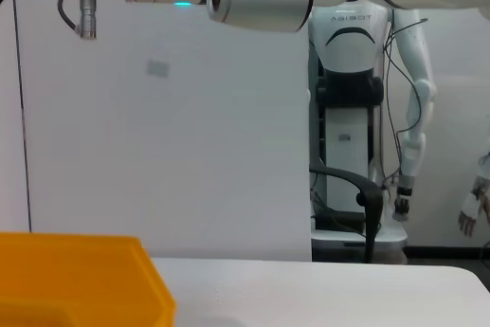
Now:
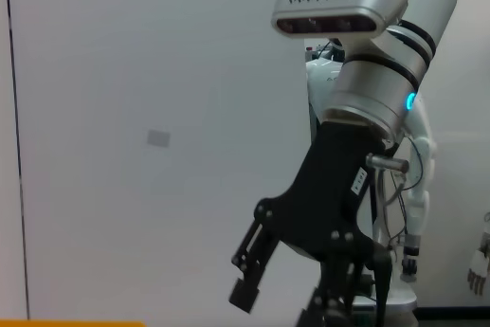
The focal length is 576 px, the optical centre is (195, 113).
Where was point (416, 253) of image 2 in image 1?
[409, 193]
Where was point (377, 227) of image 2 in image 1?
[373, 166]
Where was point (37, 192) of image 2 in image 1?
[39, 119]
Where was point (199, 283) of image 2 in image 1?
[195, 209]
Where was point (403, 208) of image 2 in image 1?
[398, 149]
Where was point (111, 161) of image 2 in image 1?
[111, 90]
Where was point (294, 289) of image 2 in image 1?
[285, 217]
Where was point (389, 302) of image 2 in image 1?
[378, 239]
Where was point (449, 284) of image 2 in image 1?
[440, 225]
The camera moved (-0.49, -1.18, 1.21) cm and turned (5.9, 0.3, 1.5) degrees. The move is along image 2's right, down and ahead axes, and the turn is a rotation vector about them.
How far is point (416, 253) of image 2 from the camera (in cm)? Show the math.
Same point in image 1: (409, 193)
Lens distortion: small
Corrected for the turn = (409, 193) rotated by (-5.9, -0.3, -1.5) degrees = (413, 249)
Parallax in y = 249 − 253 = -4 px, too small to triangulate
Depth ≈ 222.2 cm
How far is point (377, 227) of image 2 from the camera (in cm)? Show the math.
Same point in image 1: (373, 166)
Lens distortion: small
Corrected for the turn = (373, 166) rotated by (-5.9, -0.3, -1.5) degrees = (374, 222)
Parallax in y = 222 − 227 = -5 px, too small to triangulate
Depth ≈ 244.5 cm
